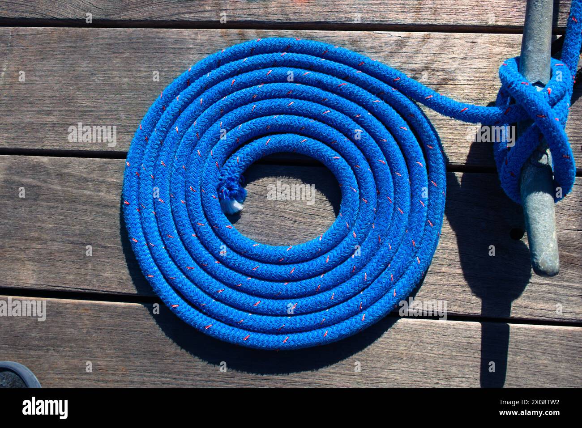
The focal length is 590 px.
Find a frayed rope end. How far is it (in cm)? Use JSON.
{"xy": [232, 195], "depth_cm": 52.7}
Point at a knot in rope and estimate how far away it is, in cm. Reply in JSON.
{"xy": [540, 128], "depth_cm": 45.7}
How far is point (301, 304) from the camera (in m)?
0.515
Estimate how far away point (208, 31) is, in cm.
55.4
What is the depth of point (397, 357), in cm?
52.0
